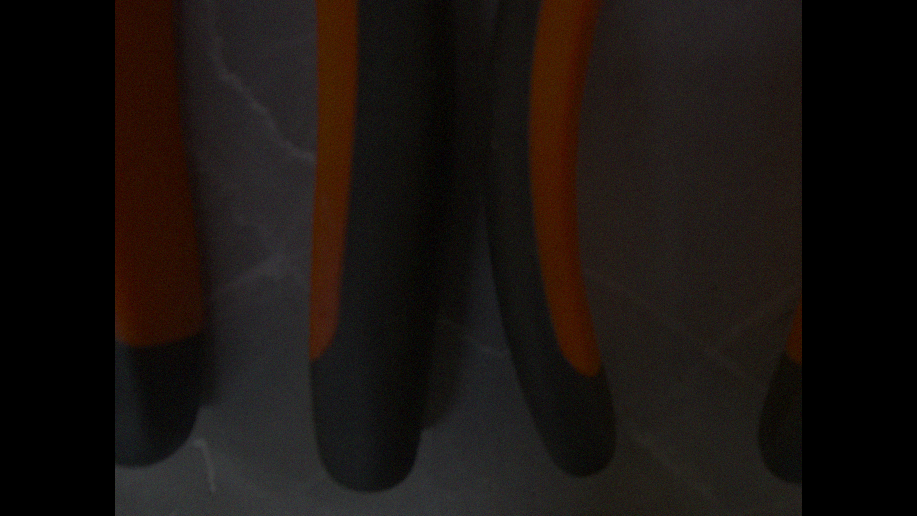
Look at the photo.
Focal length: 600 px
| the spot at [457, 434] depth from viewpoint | 9 centimeters. |
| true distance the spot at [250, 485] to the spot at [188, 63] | 6 centimeters. |
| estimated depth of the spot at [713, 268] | 8 centimeters. |
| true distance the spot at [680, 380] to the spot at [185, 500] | 8 centimeters. |
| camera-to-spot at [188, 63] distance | 9 centimeters. |
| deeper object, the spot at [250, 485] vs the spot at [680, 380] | The spot at [250, 485]. |
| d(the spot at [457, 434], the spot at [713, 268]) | 4 centimeters. |
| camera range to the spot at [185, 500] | 10 centimeters. |
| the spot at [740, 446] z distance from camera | 8 centimeters. |
